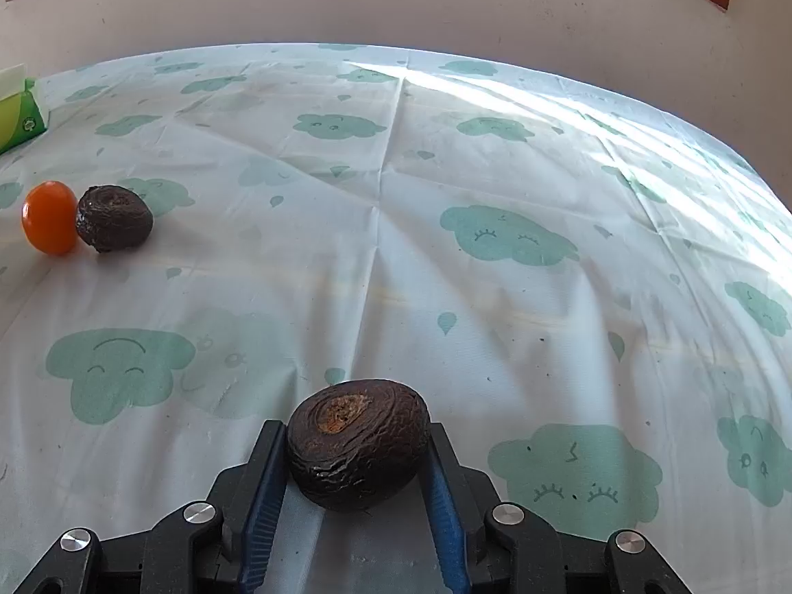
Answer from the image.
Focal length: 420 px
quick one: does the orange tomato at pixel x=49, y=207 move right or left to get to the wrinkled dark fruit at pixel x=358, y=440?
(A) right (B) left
A

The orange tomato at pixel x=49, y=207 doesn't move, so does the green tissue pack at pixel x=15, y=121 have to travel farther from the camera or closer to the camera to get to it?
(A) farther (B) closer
B

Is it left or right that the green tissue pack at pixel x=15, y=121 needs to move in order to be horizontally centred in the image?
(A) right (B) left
A

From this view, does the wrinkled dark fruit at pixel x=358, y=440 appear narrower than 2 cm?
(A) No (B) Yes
A

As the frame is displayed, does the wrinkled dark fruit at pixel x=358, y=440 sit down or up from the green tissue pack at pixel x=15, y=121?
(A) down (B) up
A

